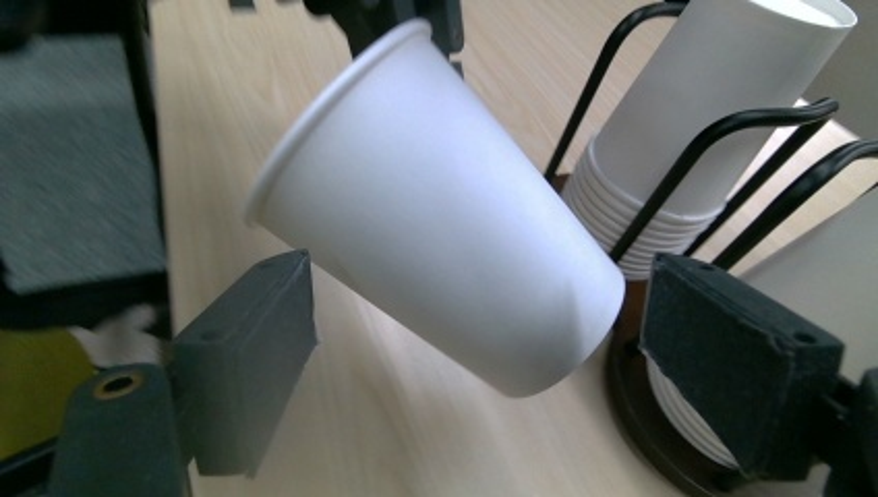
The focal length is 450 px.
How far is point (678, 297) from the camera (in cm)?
8.6
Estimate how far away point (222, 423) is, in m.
0.065
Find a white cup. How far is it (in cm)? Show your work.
Pixel: (400, 189)
Endpoints: (317, 101), (579, 364)
Size in the image = sqrt((579 - 317)**2 + (364 - 101)**2) = 371 px
True size ~ 9.4 cm
Distance = focal length * true size / size in the image = 450 * 9.4 / 371 = 11.4 cm
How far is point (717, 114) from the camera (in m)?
0.178
